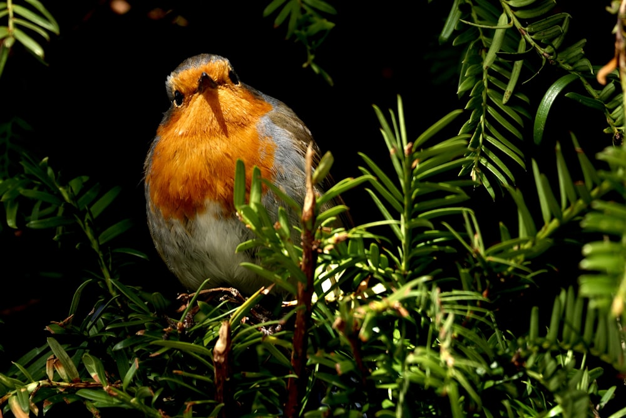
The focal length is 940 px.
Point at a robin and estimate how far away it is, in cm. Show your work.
Position in the image: (210, 165)
Edge pixels: (195, 289), (227, 59)
Size in the image = sqrt((227 - 195)**2 + (289 - 59)**2) = 232 px
Actual size ~ 9.2 cm
Depth = focal length * actual size / size in the image = 940 * 9.2 / 232 = 37.3 cm
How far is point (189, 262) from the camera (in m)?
0.384
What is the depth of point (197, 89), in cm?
38.3
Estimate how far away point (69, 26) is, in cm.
36.8
